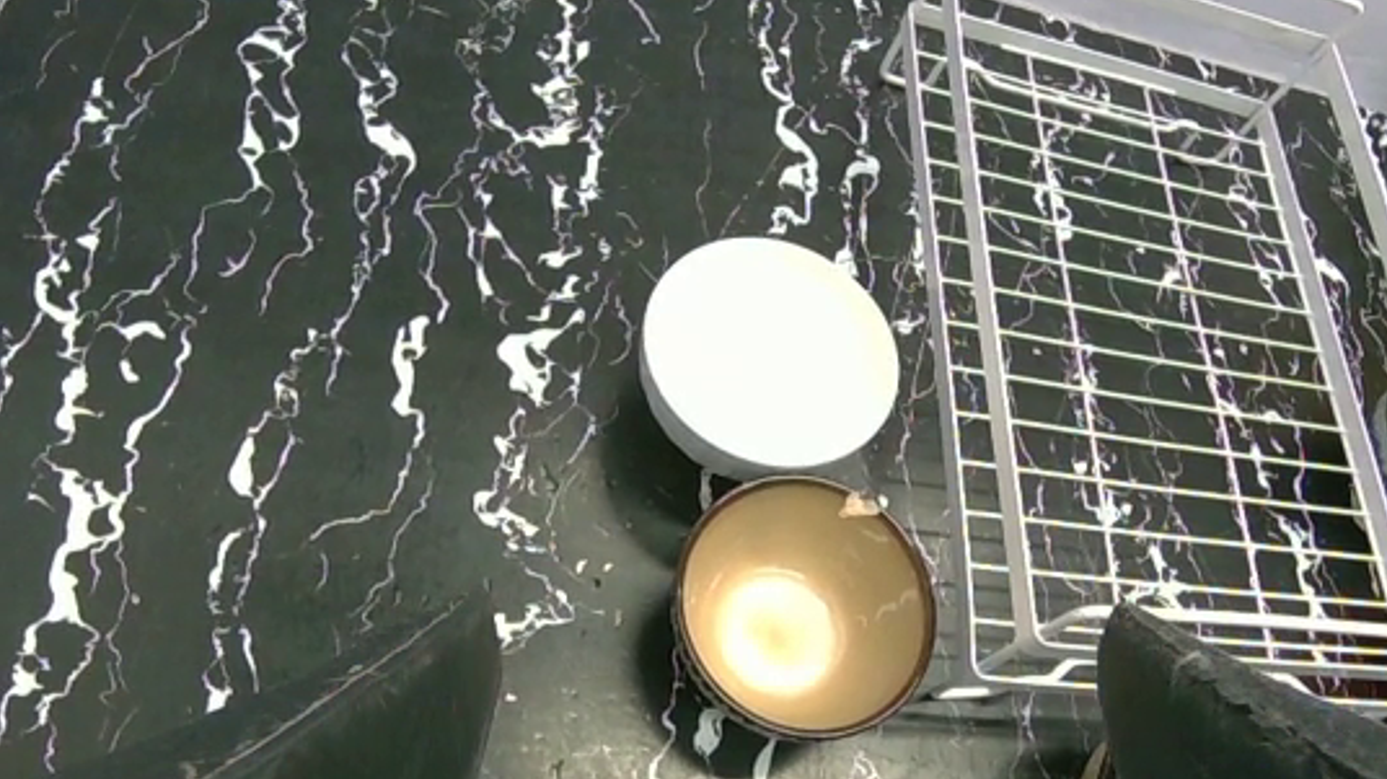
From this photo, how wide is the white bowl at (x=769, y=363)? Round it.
Somewhere near 12cm.
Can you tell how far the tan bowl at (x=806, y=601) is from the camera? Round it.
Roughly 46cm from the viewpoint.
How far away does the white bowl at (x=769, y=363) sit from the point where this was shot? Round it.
The camera is 45cm from the white bowl at (x=769, y=363).
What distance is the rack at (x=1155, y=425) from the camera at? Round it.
Depth: 59cm.
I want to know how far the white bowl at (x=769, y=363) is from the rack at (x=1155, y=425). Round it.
Looks like 26cm.
